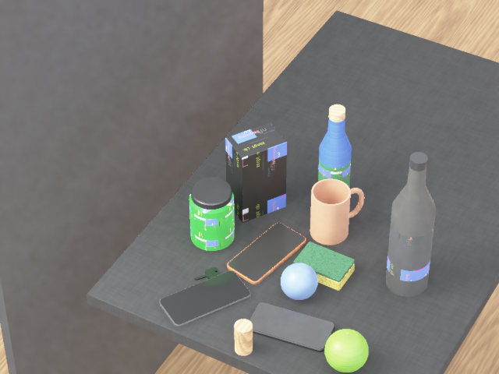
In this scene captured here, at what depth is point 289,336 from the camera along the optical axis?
2.602m

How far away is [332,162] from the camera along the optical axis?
275.7 cm

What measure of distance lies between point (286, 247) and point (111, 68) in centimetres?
49.9

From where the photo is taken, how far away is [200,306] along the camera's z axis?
2655 millimetres

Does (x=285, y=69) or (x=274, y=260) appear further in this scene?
(x=285, y=69)

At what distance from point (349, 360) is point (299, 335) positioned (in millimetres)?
130

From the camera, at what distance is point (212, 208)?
2.692m

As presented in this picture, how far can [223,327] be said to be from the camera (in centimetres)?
262.9

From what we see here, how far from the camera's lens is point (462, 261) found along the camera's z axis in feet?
9.014

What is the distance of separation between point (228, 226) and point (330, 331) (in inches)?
11.25

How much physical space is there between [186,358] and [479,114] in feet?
3.389

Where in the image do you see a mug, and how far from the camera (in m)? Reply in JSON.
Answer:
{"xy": [332, 210], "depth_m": 2.720}

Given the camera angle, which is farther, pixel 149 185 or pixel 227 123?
pixel 227 123

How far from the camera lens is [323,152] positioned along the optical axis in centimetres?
275.6

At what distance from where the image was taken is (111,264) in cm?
319.1

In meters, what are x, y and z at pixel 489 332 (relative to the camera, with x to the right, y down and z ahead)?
(0.597, 0.362, 3.709)

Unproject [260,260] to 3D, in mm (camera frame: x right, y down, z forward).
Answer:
(21, 135, 2739)

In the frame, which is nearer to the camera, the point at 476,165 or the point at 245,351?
the point at 245,351
